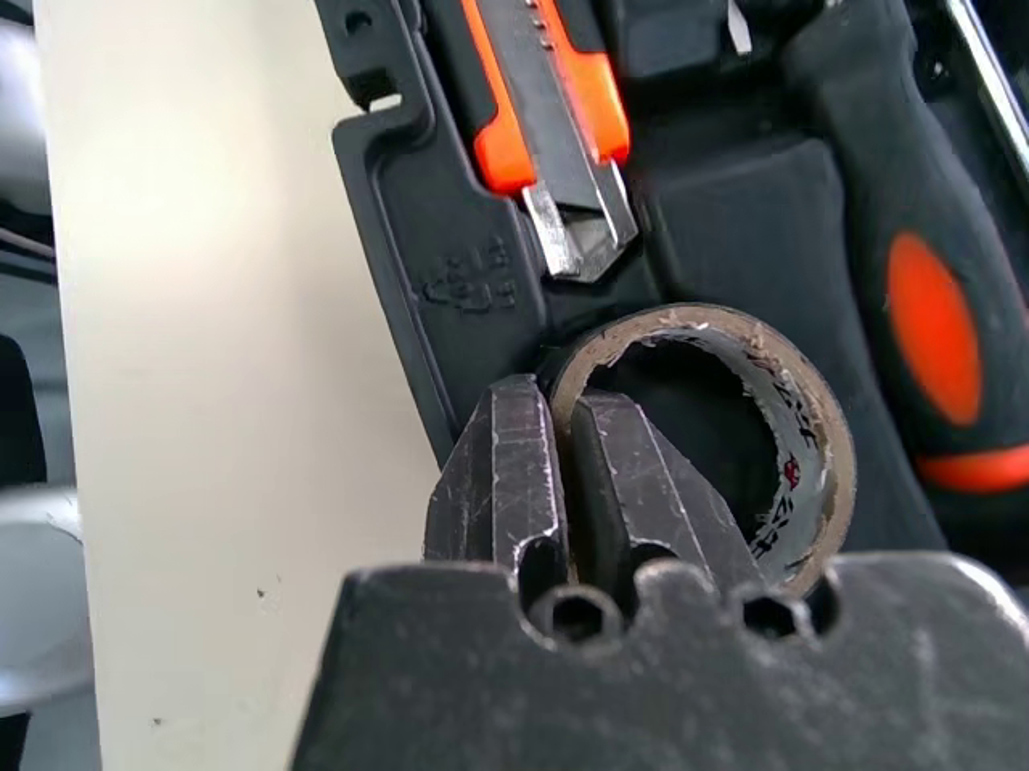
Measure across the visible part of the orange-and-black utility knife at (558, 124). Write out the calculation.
Real span ≈ 2.8 cm
Edges: (472, 153), (619, 104)
Apparent span = sqrt((619 - 472)^2 + (153 - 104)^2) = 155 px
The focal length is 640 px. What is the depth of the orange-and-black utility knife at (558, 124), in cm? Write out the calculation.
Depth = focal length * real span / apparent span = 640 * 2.8 / 155 = 11.6 cm
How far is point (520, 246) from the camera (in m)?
0.110
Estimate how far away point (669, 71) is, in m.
0.115
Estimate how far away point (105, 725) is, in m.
0.121
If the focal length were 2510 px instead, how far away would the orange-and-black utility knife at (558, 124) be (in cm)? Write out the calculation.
Depth = focal length * real span / apparent span = 2510 * 2.8 / 155 = 45.3 cm
